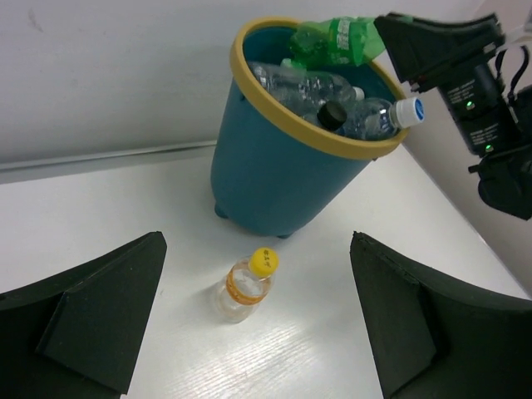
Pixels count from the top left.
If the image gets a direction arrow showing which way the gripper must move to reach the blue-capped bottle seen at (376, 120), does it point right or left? right
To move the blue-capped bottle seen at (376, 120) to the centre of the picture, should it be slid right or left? left
